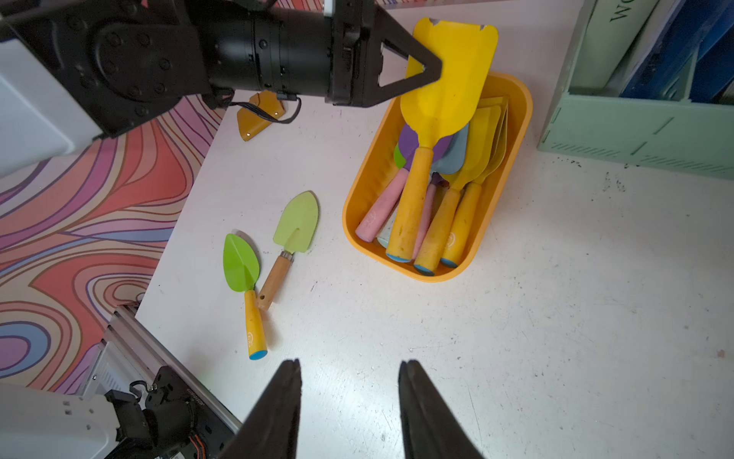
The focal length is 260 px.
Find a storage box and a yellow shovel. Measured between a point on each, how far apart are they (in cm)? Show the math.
Storage box: at (378, 169), depth ≈ 36.9 cm
Yellow shovel: at (483, 125), depth ≈ 32.2 cm
Offset across the image ≈ 13.4 cm
Depth offset = 36.9 - 32.2 = 4.7 cm
Distance = sqrt(offset across the image^2 + depth offset^2) = sqrt(13.4^2 + 4.7^2) = 14.2 cm
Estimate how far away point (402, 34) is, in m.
0.21
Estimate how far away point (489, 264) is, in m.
0.32
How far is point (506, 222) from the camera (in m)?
0.32
